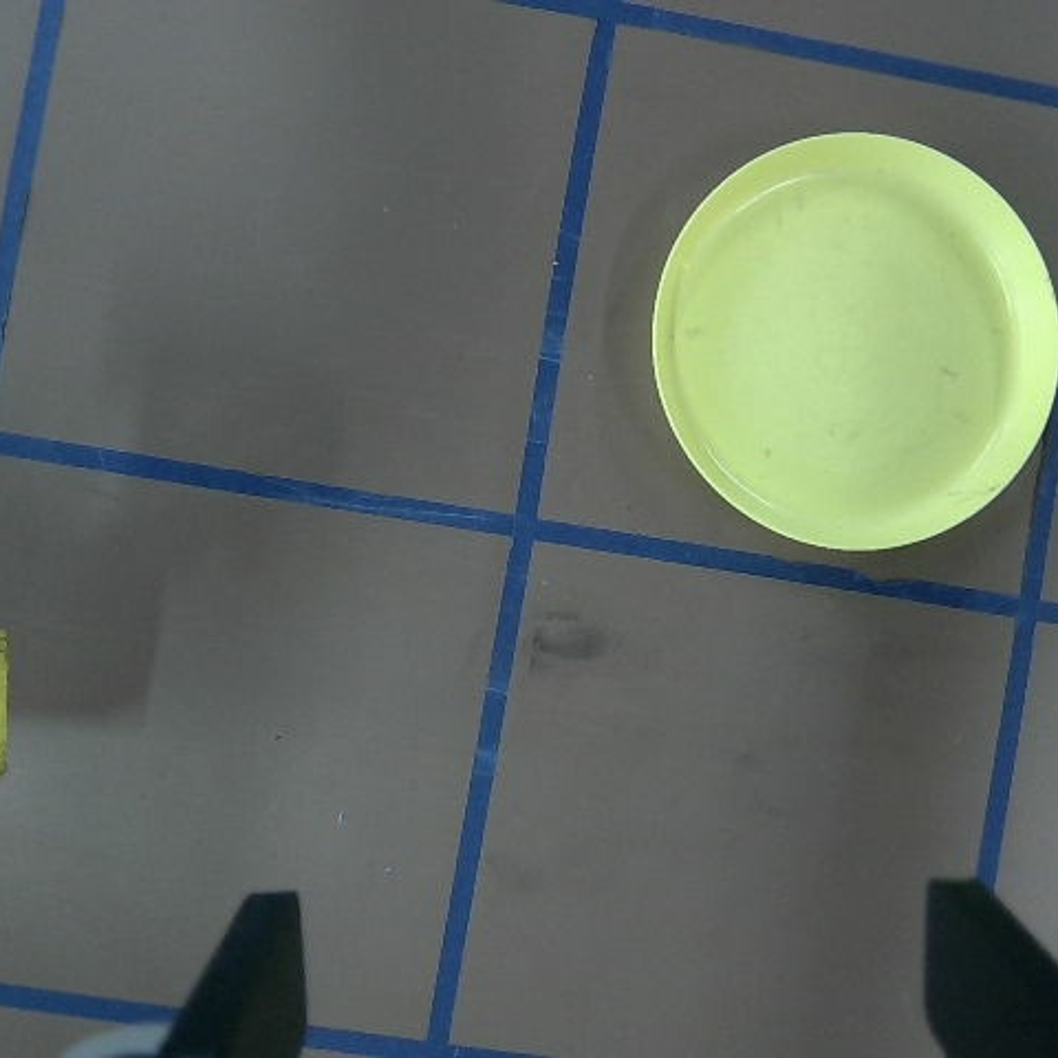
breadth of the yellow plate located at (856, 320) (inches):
7.2
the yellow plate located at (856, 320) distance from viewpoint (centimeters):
46.5
